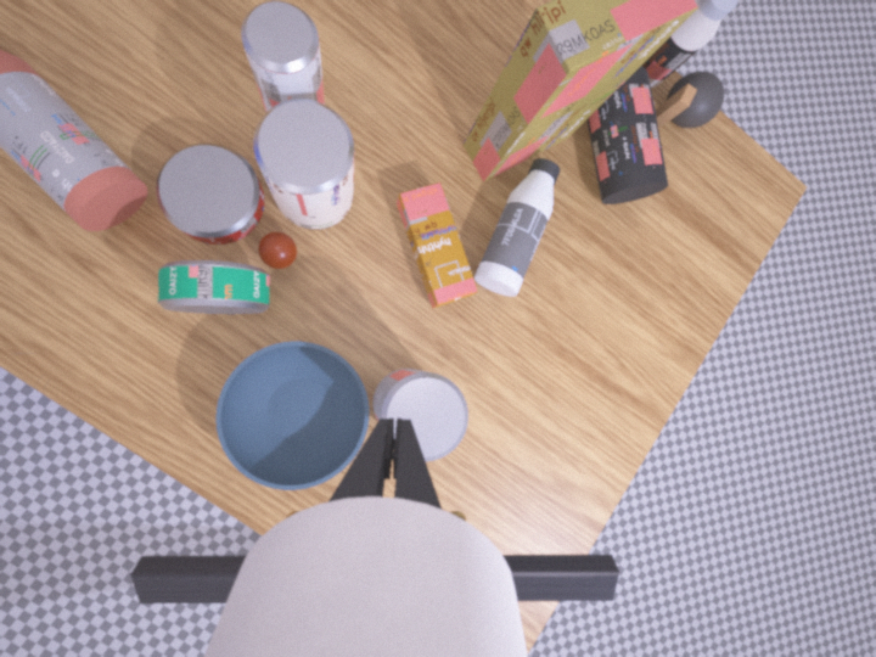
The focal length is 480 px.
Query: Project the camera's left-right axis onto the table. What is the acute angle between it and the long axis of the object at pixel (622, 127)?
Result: 80 deg
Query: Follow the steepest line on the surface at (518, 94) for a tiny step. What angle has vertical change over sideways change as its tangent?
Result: 90 deg
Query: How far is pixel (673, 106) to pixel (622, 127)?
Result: 6.5 cm
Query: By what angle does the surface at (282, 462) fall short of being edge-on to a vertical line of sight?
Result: 46 deg
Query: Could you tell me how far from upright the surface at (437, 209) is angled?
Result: 90 deg
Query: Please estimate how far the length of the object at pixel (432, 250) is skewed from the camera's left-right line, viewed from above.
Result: 71 deg
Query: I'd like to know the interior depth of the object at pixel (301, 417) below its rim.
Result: 4.3 cm
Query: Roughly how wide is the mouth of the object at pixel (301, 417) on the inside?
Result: 11.8 cm
